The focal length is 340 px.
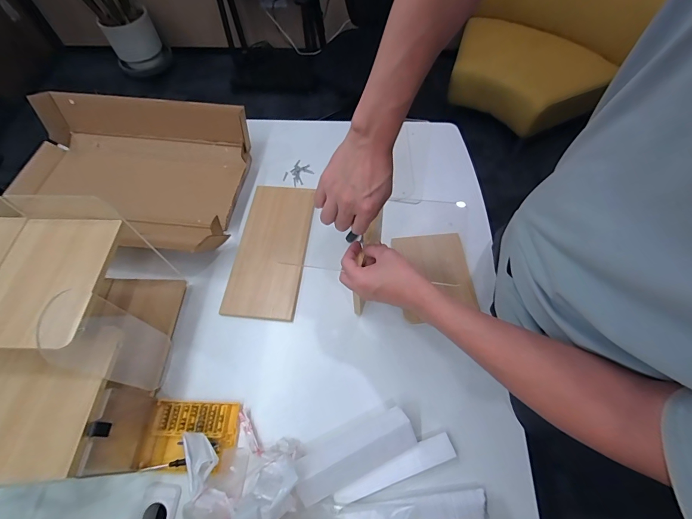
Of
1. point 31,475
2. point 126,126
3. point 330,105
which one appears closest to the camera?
point 31,475

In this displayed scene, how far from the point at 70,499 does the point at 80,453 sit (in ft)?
0.679

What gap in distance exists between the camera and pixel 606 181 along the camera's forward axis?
307 mm

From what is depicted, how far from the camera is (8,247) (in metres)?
0.504

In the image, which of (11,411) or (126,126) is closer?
(11,411)

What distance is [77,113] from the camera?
2.913 feet

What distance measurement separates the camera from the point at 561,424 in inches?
12.48

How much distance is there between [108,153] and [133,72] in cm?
169.1

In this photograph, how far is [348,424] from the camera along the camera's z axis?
0.607 metres

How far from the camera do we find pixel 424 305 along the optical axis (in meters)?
0.430

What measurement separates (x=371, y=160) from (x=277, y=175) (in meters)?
0.525

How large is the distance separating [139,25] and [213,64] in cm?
42.6

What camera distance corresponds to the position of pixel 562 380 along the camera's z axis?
0.325 metres

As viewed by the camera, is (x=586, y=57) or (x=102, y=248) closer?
(x=102, y=248)

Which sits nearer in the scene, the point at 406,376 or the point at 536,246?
the point at 536,246

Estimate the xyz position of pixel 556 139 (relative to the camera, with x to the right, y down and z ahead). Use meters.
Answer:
(1.163, -0.663, 1.855)

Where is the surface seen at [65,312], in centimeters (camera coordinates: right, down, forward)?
(-37.6, 7.1, 45.1)

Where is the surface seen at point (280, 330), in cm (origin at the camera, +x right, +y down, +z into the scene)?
(-13.4, 14.4, 68.6)

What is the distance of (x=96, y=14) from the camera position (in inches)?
77.12

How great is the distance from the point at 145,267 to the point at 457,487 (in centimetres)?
75.1

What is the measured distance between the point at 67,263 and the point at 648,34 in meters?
0.717

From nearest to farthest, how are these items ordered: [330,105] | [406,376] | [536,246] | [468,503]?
[536,246] → [468,503] → [406,376] → [330,105]

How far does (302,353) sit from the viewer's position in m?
0.670
